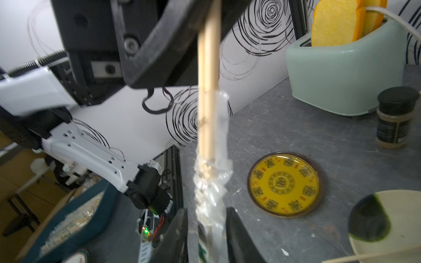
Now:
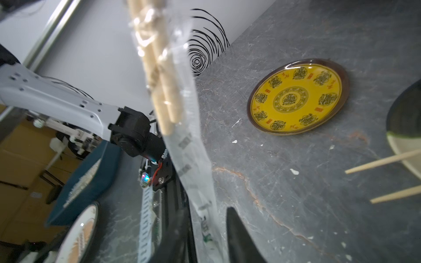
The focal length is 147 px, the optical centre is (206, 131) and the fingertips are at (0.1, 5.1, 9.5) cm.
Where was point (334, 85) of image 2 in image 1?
[314, 180]
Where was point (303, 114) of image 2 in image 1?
[291, 199]
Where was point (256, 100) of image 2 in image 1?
[254, 176]
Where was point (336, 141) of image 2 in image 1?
[316, 230]
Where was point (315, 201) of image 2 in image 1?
out of view
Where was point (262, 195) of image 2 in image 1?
out of view
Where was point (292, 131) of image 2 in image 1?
[283, 214]
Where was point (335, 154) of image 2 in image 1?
[315, 243]
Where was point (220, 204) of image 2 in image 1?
out of view
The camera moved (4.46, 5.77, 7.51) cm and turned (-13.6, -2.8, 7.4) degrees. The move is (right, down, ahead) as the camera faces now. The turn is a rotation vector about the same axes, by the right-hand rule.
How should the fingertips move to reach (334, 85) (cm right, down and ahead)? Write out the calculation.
Match in image 1: (314, 180)
Lens distortion: small, but non-square pixels can throw off triangulation
Depth by eye ≈ 22.2 cm
Right of the camera ≈ 19.5 cm
Down from the camera ≈ -6.4 cm
From the fingertips = (right, down, depth) - fingertips = (19.5, -6.4, 22.2) - (0.1, 5.1, 9.5) = (19.4, -11.5, 12.7) cm
Between the fingers? no
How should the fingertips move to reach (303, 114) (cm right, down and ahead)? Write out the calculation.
Match in image 1: (291, 199)
Lens distortion: small, but non-square pixels can throw off triangulation
Depth by eye ≈ 23.2 cm
Right of the camera ≈ 15.3 cm
Down from the camera ≈ -2.5 cm
From the fingertips = (right, down, depth) - fingertips = (15.3, -2.5, 23.2) - (0.1, 5.1, 9.5) = (15.2, -7.6, 13.7) cm
Between the fingers? no
